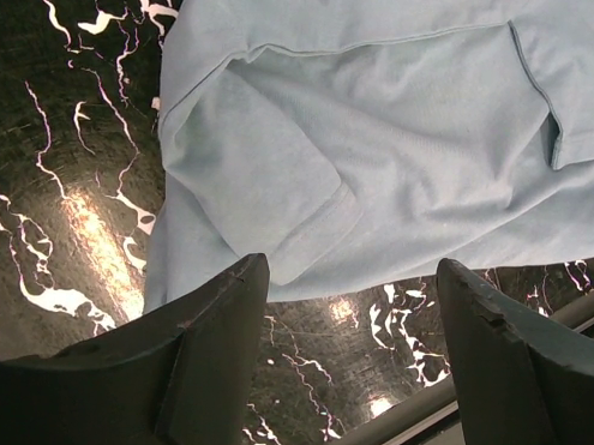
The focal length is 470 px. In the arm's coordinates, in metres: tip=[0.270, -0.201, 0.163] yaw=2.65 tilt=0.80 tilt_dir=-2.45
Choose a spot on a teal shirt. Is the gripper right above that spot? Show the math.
Teal shirt: pixel (400, 92)
Where the gripper would land: (277, 214)
Offset right in the picture ≈ 0.083 m
Offset up in the picture ≈ 0.072 m
Picture right, in the arm's axes = (cos(yaw), sin(yaw)) = (cos(2.65), sin(2.65)) = (-0.882, 0.472)
Picture up, in the arm's axes = (-sin(yaw), cos(yaw)) = (-0.472, -0.882)
Move = offset right × picture right + offset up × picture up = 0.083 × (-0.882, 0.472) + 0.072 × (-0.472, -0.882) = (-0.107, -0.024) m
Target = tip + move = (0.270, -0.201) + (-0.107, -0.024) = (0.163, -0.225) m
Distance to move = √((-0.107)² + (-0.024)²) = 0.110 m
Lined up (within 0.02 m)? 0.110 ≥ 0.02, so no
